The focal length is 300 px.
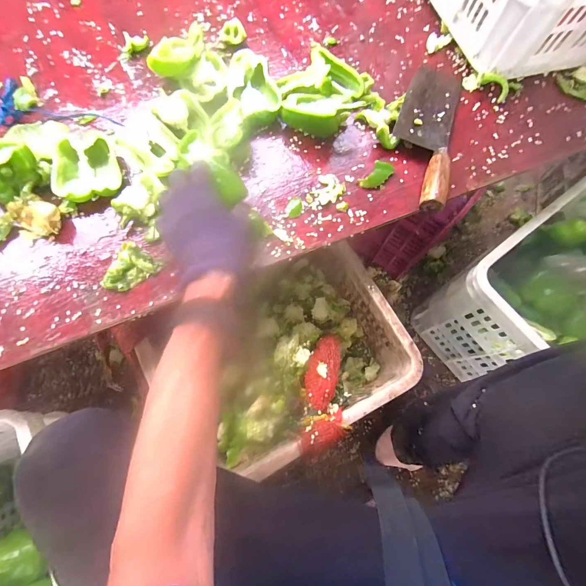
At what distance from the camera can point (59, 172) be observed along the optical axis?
1.312ft

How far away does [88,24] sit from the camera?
523mm

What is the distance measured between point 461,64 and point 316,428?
1.963 ft

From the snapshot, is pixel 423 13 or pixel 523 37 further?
pixel 423 13

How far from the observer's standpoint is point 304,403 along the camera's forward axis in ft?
1.305

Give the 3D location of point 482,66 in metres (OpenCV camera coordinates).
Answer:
(0.289, -0.347, 0.467)

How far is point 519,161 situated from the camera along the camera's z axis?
17.12 inches

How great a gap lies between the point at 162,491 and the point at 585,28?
744 mm

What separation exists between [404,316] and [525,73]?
0.478 m

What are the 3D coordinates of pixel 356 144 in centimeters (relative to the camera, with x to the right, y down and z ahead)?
(9.5, -22.1, 45.1)

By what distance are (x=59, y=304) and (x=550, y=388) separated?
593 mm

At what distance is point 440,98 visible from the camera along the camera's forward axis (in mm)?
462

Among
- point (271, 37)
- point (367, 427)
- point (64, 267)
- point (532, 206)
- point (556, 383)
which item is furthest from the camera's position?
point (532, 206)

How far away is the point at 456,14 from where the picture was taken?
0.485 metres

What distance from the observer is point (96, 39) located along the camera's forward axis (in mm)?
509

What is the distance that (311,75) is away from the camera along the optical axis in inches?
17.93

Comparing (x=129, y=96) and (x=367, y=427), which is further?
(x=367, y=427)

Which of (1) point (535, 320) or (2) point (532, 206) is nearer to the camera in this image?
(1) point (535, 320)

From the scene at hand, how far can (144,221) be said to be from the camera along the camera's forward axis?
403mm

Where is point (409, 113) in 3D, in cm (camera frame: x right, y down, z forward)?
(16.8, -26.0, 44.1)

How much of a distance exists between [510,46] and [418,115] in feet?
0.519

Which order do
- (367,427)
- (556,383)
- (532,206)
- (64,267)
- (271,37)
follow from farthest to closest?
(532,206)
(367,427)
(271,37)
(64,267)
(556,383)

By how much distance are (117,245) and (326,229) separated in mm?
280
